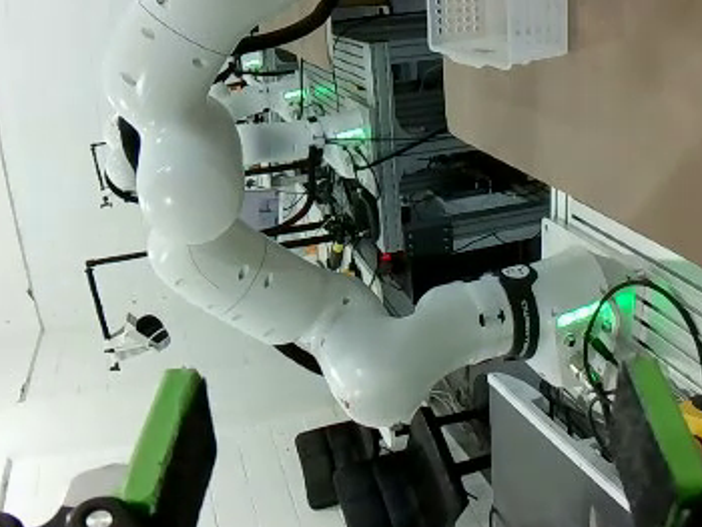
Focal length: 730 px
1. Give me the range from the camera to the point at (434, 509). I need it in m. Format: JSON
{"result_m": 2.59}
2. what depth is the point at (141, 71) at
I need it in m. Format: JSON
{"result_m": 0.61}
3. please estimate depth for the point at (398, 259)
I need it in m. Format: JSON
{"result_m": 2.12}
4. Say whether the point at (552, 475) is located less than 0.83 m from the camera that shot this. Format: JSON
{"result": false}
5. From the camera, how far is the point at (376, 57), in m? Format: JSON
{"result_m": 1.89}
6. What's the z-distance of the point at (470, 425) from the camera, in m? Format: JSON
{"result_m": 3.38}
